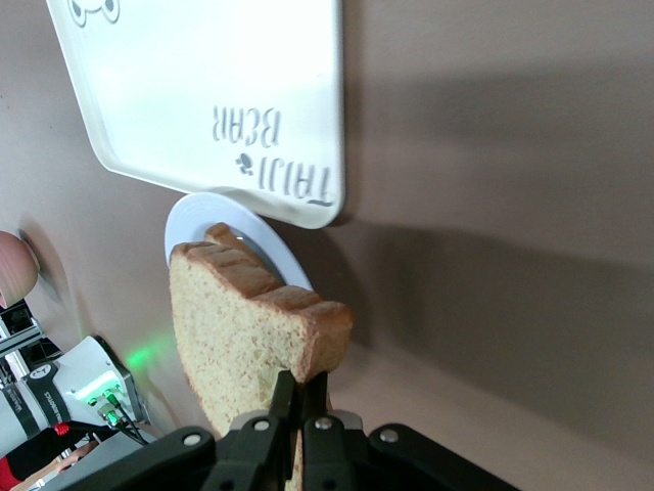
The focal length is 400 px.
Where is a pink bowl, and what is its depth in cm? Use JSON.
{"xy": [18, 265], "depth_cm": 89.1}
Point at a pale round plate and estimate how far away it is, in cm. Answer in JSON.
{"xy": [196, 212], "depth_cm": 36.2}
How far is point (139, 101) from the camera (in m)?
0.405
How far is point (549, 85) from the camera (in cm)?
18.8
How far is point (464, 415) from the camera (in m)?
0.301
